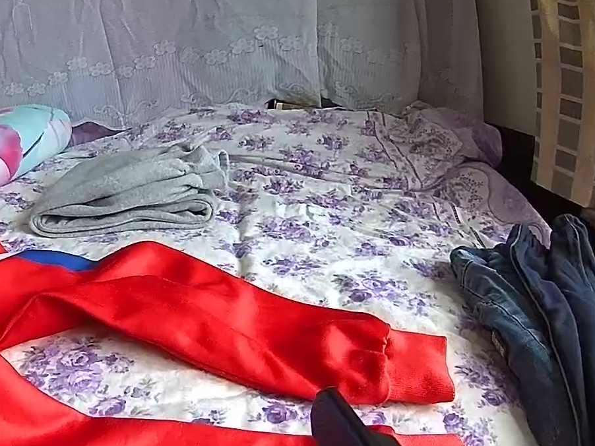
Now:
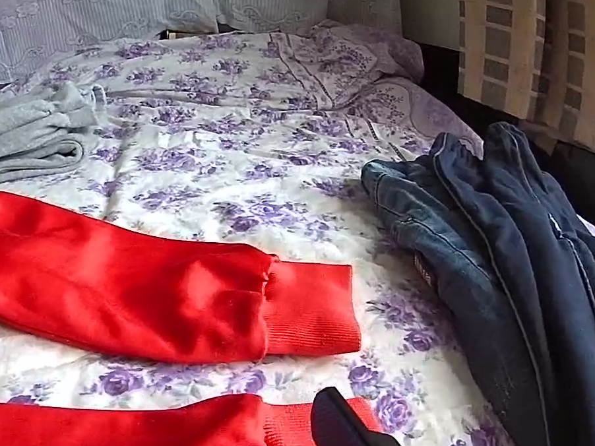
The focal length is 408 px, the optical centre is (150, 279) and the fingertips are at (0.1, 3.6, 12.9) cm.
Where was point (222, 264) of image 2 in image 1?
[352, 328]
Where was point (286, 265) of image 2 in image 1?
[398, 333]
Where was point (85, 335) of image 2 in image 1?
[253, 375]
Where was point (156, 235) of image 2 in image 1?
[289, 298]
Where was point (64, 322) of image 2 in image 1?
[237, 362]
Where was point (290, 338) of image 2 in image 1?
[405, 389]
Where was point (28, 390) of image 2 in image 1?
[207, 415]
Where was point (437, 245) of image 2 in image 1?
[510, 324]
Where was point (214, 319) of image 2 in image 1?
[350, 371]
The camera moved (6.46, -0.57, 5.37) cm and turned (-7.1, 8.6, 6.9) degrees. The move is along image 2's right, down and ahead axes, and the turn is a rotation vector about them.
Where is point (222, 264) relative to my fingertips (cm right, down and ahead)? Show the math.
In image 1: (352, 328)
Lens distortion: too large to triangulate
Estimated depth ≈ 24.0 cm
Right of the camera = (x − centre x) × depth ÷ focal length = (222 − 150) × 24.0 ÷ 408 = 4.2 cm
Down from the camera = (y − centre y) × depth ÷ focal length = (264 − 279) × 24.0 ÷ 408 = -0.9 cm
From the fingertips = (right, down, depth) − fingertips = (4.2, -0.9, 24.0) − (0.1, 3.6, 12.9) = (4.1, -4.5, 11.1) cm
Would closing now pinch that exact spot? no
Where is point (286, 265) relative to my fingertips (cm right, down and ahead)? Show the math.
In image 1: (398, 333)
Lens distortion: too large to triangulate
Estimated depth ≈ 23.7 cm
Right of the camera ≈ 8.2 cm
Down from the camera ≈ -0.8 cm
From the fingertips = (right, down, depth) − fingertips = (8.2, -0.8, 23.7) − (0.1, 3.6, 12.9) = (8.1, -4.4, 10.8) cm
Would closing now pinch that exact spot? no
